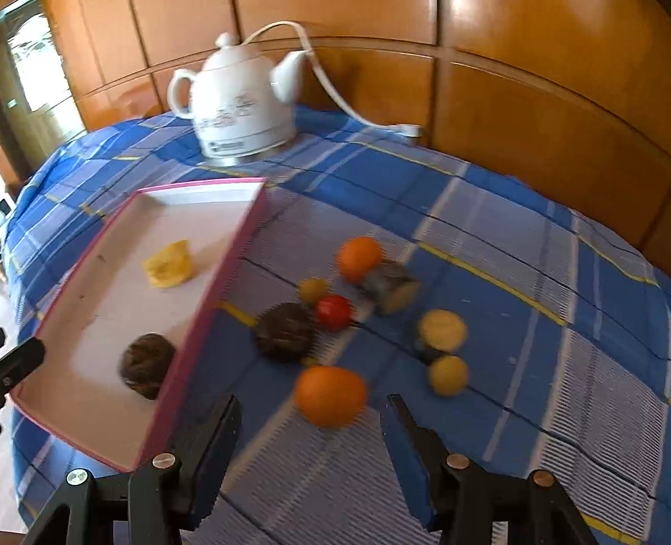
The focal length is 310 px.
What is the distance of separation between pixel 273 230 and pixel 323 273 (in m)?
0.076

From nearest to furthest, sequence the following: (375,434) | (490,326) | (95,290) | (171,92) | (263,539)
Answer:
(263,539) < (375,434) < (490,326) < (95,290) < (171,92)

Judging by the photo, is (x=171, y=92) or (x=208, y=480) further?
(x=171, y=92)

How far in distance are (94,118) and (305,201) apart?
4.414 ft

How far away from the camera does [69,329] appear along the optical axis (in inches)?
8.74

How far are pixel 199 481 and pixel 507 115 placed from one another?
19.06 inches

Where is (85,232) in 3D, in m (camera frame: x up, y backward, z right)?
(0.068, -0.317, -0.332)

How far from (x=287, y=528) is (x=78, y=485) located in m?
0.132

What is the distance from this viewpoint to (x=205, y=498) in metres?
0.059

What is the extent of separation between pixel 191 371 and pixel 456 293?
218mm

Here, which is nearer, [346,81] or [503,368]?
[503,368]

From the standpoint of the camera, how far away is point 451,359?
0.187m

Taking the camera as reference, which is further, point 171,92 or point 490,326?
point 171,92

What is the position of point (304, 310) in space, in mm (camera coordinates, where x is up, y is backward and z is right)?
(-27, -215, -21)

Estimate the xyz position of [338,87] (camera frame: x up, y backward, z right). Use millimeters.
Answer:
(317, -460, 11)

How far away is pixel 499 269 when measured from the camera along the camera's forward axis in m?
0.267

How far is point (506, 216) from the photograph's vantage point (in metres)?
0.320

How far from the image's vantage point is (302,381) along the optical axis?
0.167 m

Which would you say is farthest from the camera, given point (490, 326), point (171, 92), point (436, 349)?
point (171, 92)

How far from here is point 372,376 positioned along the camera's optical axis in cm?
20.1

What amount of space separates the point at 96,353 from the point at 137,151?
512 mm

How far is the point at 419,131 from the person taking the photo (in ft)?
1.415

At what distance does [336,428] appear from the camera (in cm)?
16.1
